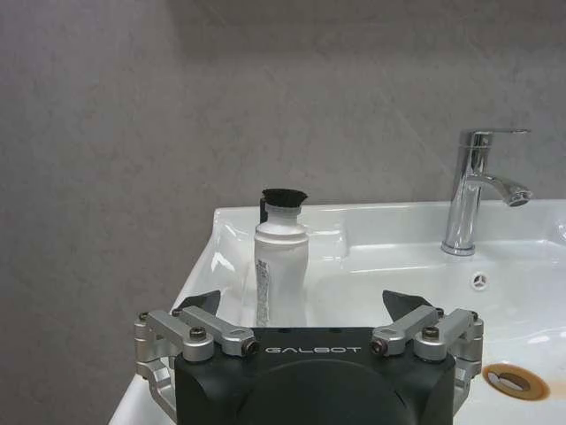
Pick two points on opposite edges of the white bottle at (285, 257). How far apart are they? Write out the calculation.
True size ~ 3.9 cm
Edge pixels: (255, 257), (308, 257)
Size in pixels = 308 - 255 = 53 px
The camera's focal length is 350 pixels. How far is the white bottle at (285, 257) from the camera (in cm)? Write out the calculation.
Distance = focal length * true size / size in pixels = 350 * 3.9 / 53 = 25.8 cm
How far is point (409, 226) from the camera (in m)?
0.597
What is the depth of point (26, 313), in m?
0.648
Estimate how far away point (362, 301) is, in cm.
49.6
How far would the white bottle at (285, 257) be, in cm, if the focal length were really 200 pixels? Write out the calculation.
Distance = focal length * true size / size in pixels = 200 * 3.9 / 53 = 14.7 cm
